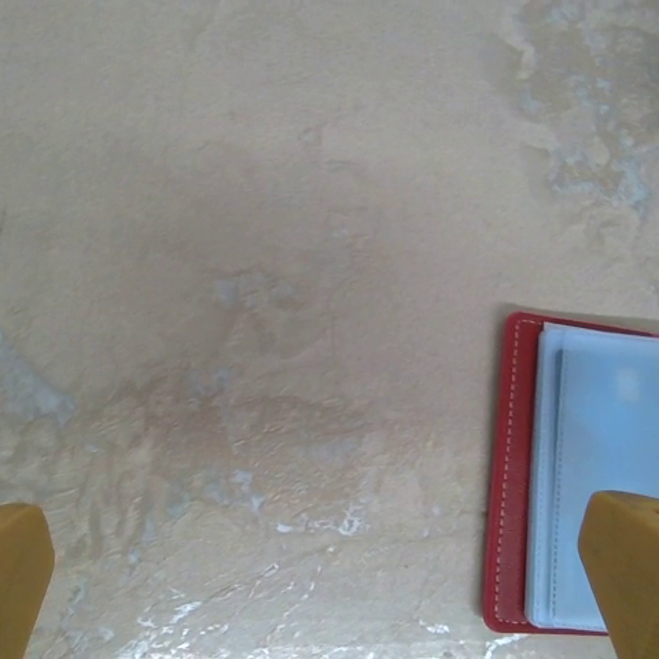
> Work out how far the gripper fingertips are from the holder @ (632, 426).
[A] 14.1 centimeters [B] 7.0 centimeters
A
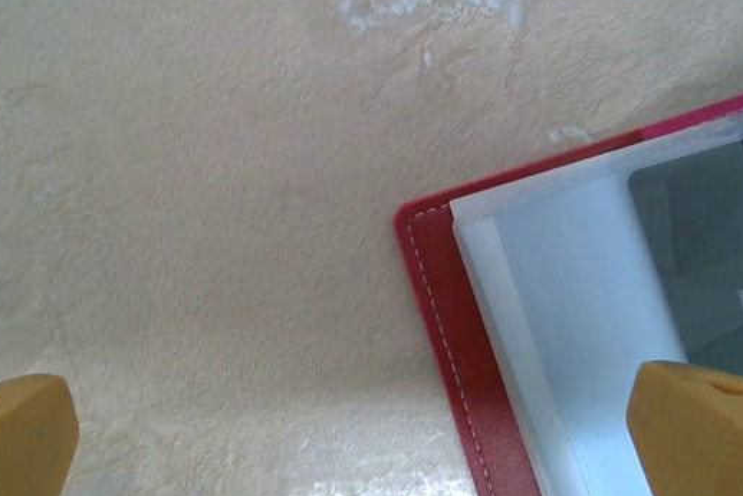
> Work out how far the gripper fingertips are from the dark grey credit card @ (720, 235).
[A] 5.1 centimeters [B] 8.5 centimeters [C] 14.1 centimeters [D] 23.5 centimeters
B
